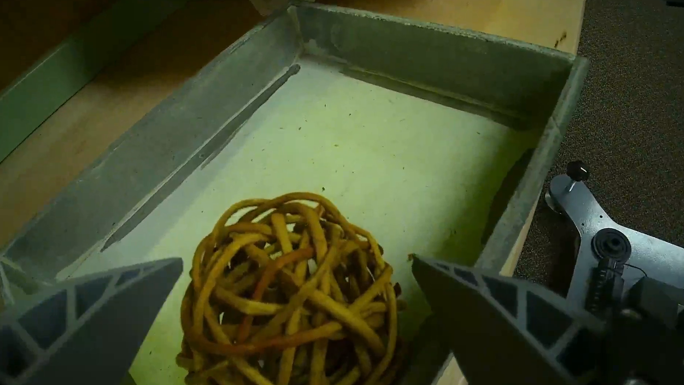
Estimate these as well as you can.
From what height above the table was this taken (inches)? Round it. 7
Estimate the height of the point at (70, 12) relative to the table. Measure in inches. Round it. 3
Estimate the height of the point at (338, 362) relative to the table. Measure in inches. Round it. 2
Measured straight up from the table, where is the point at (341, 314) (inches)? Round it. 3
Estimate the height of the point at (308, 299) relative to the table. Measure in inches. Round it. 3
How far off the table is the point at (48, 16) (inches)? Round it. 3
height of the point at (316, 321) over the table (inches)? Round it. 3
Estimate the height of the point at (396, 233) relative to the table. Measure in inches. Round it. 0
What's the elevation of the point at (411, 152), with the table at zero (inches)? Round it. 0
